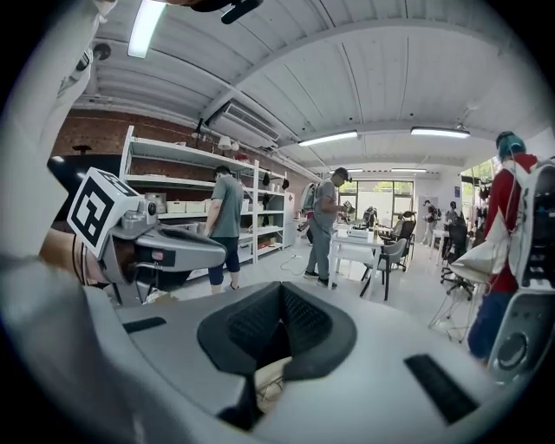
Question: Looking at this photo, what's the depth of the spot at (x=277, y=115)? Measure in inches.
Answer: 85.5 in

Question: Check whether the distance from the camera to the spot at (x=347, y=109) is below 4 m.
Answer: Yes

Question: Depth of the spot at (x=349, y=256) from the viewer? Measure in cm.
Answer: 149.5 cm

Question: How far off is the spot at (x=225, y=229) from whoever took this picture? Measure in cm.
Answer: 120.8 cm

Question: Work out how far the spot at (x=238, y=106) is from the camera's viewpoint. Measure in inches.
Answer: 67.1 in

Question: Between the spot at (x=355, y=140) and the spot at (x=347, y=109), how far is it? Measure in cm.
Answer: 119.8 cm

